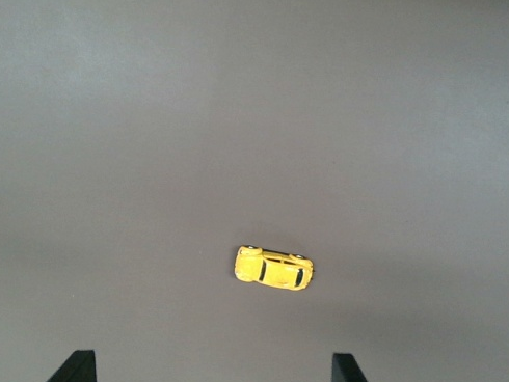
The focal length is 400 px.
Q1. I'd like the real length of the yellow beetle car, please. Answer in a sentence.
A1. It comes to about 10.4 cm.

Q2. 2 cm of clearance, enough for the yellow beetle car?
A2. no

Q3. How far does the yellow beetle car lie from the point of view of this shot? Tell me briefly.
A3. About 52.7 cm from the camera.

